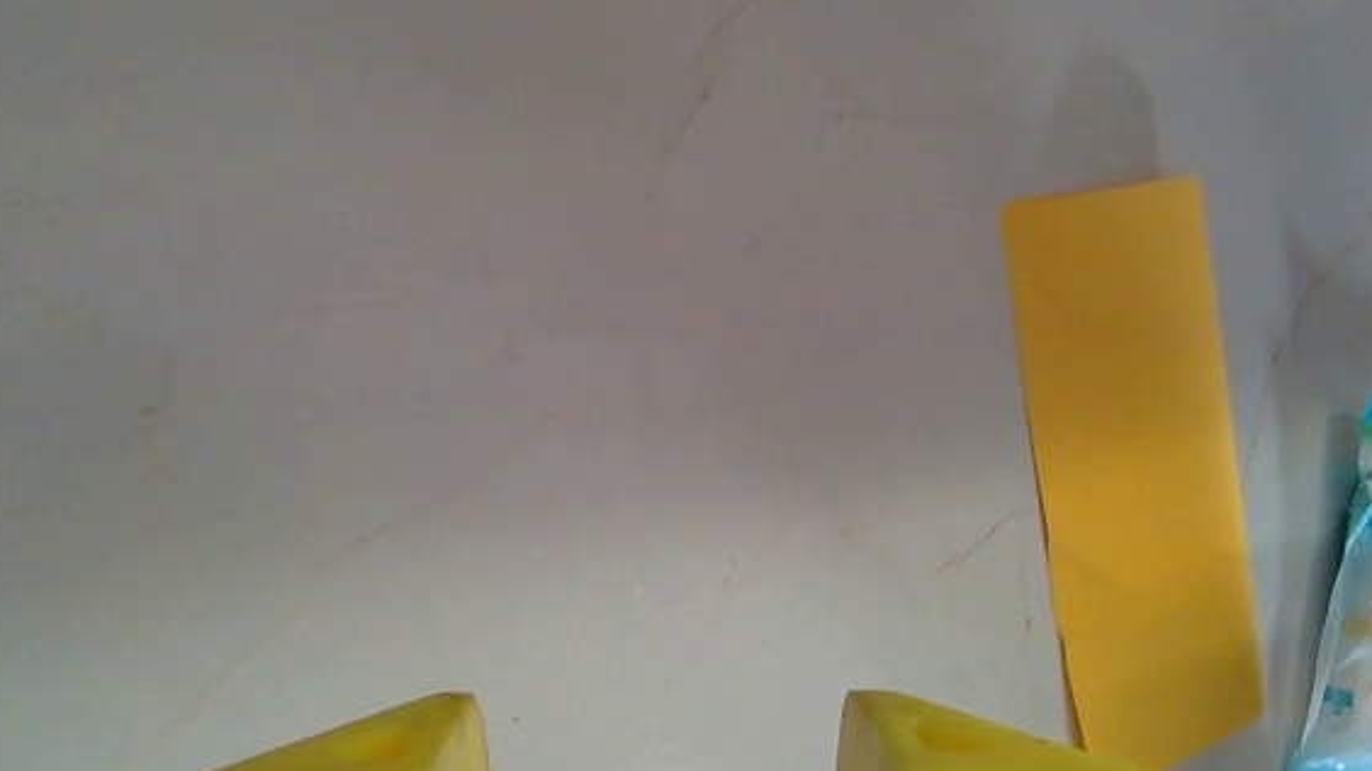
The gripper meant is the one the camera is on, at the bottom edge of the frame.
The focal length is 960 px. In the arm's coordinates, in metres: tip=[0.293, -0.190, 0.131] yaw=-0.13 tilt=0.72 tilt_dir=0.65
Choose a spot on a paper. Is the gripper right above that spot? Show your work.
Paper: at (1132, 463)
Going straight down, the gripper lands at: (355, 579)
Gap right in the picture ≈ 0.258 m
Gap up in the picture ≈ 0.015 m
Picture right, in the arm's axes = (cos(yaw), sin(yaw)) = (cos(-0.13), sin(-0.13)) = (0.992, -0.130)
Picture up, in the arm's axes = (-sin(yaw), cos(yaw)) = (0.130, 0.992)
Move = gap right × picture right + gap up × picture up = 0.258 × (0.992, -0.130) + 0.015 × (0.130, 0.992) = (0.258, -0.019) m
Target = tip + move = (0.293, -0.190) + (0.258, -0.019) = (0.551, -0.209) m
Distance to move = √(0.258² + (-0.019)²) = 0.259 m
Lined up (within 0.02 m)? 0.259 ≥ 0.02, so no
